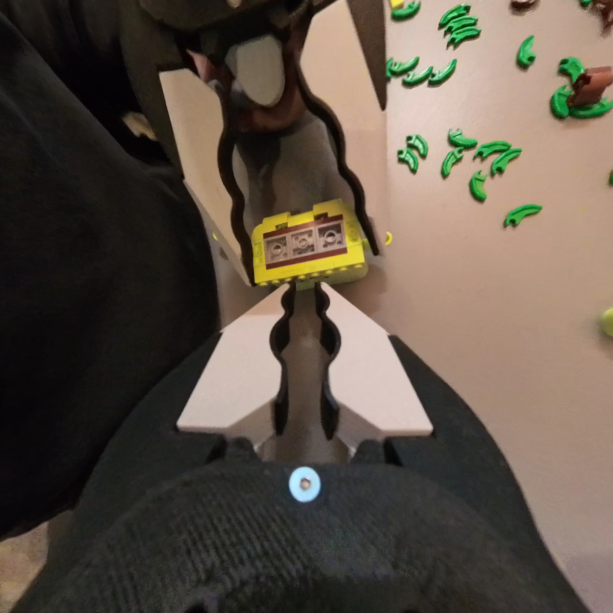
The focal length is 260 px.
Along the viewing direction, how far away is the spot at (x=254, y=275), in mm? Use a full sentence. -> The distance between the lens and the spot at (x=254, y=275) is 153 mm.
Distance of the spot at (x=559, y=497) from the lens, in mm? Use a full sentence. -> The spot at (x=559, y=497) is at a depth of 130 mm.
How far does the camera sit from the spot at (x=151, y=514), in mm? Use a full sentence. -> Seen from the camera, the spot at (x=151, y=514) lies at a depth of 46 mm.
